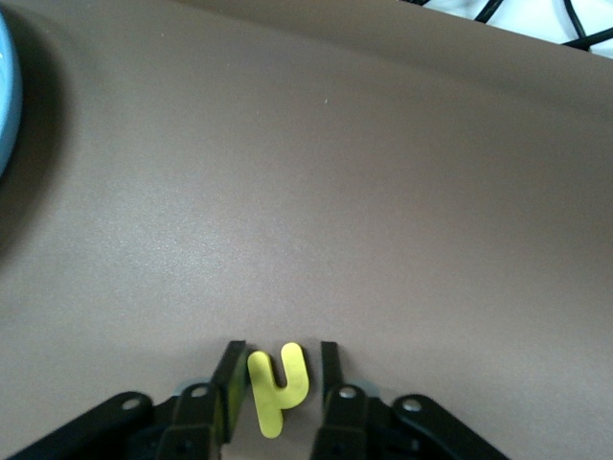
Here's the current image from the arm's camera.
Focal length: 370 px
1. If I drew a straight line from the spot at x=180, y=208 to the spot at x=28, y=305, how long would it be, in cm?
about 8.2 centimeters
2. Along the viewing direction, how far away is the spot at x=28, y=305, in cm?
about 16.9 centimeters
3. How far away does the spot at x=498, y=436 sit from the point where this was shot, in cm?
about 15.3 centimeters
